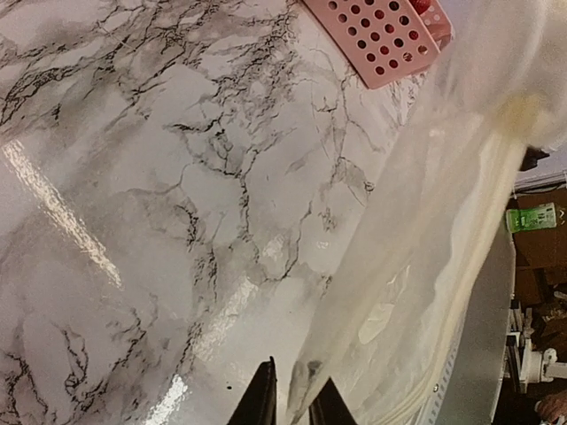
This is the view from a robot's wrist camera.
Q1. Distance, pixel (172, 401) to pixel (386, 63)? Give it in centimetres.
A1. 29.2 cm

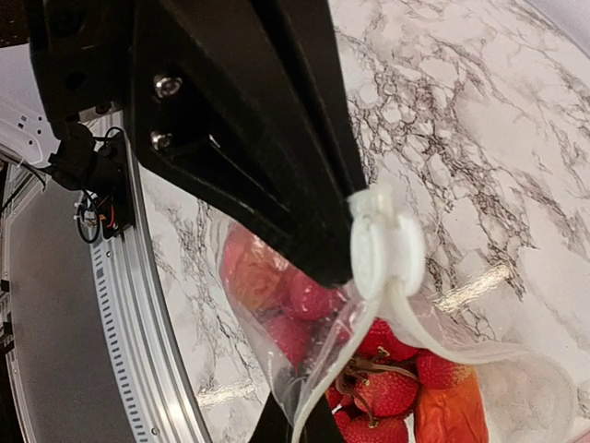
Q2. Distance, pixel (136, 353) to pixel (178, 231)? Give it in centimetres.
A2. 18.4 cm

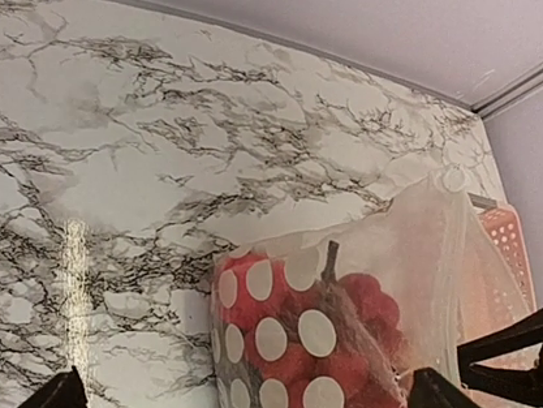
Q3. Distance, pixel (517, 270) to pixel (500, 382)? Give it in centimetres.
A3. 47.3 cm

